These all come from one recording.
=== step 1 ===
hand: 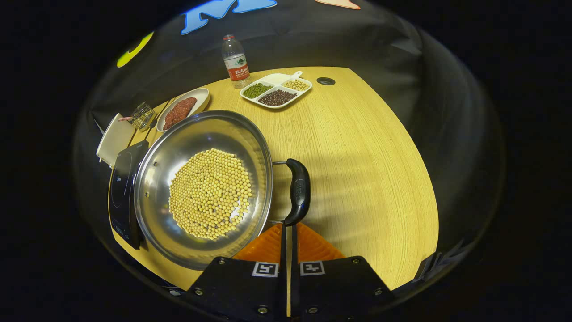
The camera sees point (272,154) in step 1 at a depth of 9 inches.
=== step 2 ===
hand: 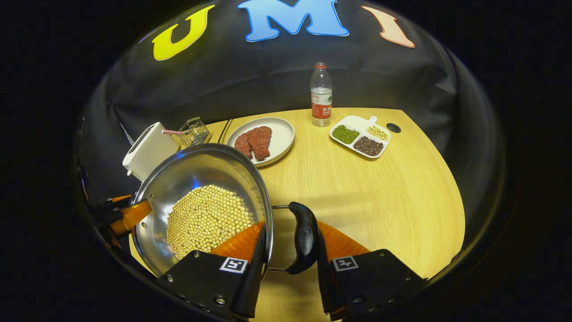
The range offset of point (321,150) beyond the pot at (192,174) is 6 inches.
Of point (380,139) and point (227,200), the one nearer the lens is point (227,200).
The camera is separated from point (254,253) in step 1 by 3 inches.
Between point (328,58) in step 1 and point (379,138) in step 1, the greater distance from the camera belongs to point (328,58) in step 1.
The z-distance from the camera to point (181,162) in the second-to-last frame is 9 inches.
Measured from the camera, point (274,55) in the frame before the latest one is 14 inches away.
